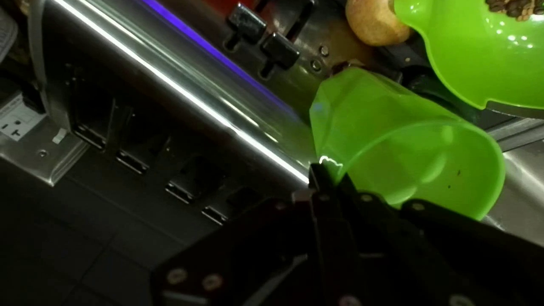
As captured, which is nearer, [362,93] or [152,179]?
[362,93]

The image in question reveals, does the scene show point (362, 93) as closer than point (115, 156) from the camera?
Yes

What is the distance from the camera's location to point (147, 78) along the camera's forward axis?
0.782 feet

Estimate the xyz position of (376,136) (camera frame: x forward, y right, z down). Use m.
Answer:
(0.133, 0.044, -0.007)

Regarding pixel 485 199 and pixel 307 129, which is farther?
pixel 307 129

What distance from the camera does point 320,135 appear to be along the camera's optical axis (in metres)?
0.179

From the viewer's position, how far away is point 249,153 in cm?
26.7

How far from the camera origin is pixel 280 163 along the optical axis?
0.877 feet

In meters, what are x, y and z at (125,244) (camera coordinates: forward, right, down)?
(0.395, -0.187, 0.115)

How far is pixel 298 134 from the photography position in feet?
0.868

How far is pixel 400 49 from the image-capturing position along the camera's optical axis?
333 millimetres

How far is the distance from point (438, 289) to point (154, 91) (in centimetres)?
23.1

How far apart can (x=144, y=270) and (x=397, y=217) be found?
37.5cm

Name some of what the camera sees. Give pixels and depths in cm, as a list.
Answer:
- green cup [361,106]: 15.7 cm

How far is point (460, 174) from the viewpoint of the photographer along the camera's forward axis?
6.82 inches

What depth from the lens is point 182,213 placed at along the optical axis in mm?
434

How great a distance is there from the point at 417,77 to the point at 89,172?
0.414 m

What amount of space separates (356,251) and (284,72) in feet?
0.650
